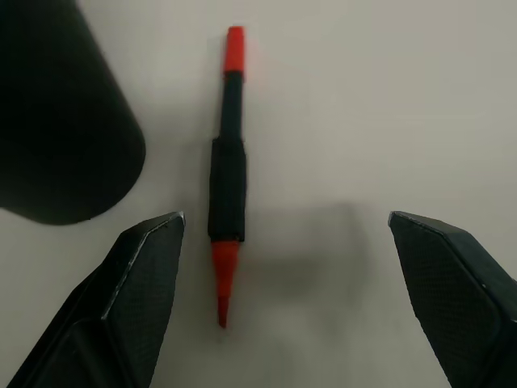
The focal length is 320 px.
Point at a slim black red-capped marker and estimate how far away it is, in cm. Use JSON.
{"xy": [229, 155], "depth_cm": 13.2}
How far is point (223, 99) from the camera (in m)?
0.148
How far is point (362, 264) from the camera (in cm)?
11.5
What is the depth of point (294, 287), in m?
0.113
